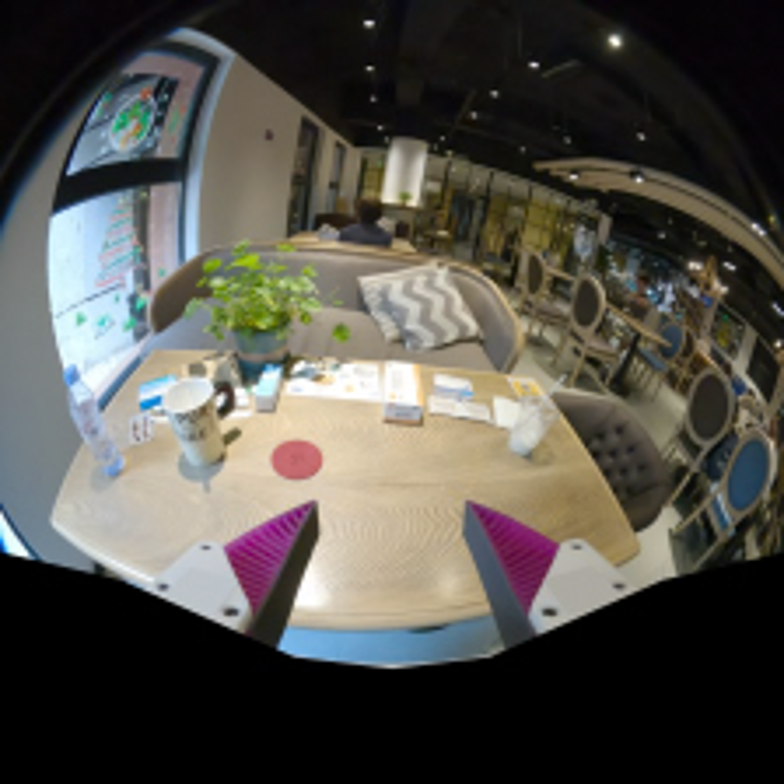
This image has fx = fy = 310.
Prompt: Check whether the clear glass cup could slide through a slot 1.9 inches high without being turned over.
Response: No.

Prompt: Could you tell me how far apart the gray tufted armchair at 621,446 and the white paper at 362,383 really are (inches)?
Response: About 37.2 inches.

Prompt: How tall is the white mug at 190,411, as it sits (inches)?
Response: About 5.0 inches.

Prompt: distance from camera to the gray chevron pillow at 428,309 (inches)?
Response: About 54.4 inches.

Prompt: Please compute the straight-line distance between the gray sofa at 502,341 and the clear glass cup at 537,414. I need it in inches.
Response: About 34.6 inches.

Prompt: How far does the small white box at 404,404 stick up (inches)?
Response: About 2.2 inches.

